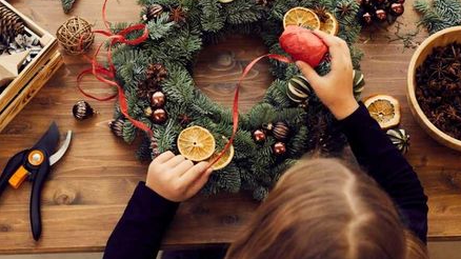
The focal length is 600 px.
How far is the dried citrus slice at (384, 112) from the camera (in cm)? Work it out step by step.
Edge pixels: (364, 104), (399, 104)
Physical span ≈ 7.5 cm
Span in pixels = 399 - 364 = 35 px
Distance from the camera = focal length * physical span / span in pixels = 600 * 7.5 / 35 = 128.6 cm
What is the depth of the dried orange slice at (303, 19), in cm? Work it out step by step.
Edge pixels: (282, 18), (319, 20)
Physical span ≈ 8.0 cm
Span in pixels = sqrt((319 - 282)^2 + (20 - 18)^2) = 37 px
Distance from the camera = focal length * physical span / span in pixels = 600 * 8.0 / 37 = 129.7 cm
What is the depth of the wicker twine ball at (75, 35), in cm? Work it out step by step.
Edge pixels: (56, 35), (94, 36)
Physical span ≈ 8.3 cm
Span in pixels = sqrt((94 - 56)^2 + (36 - 35)^2) = 38 px
Distance from the camera = focal length * physical span / span in pixels = 600 * 8.3 / 38 = 131.1 cm
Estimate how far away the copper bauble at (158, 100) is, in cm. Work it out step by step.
Edge pixels: (158, 91), (158, 108)
Physical span ≈ 3.4 cm
Span in pixels = 108 - 91 = 17 px
Distance from the camera = focal length * physical span / span in pixels = 600 * 3.4 / 17 = 120.0 cm
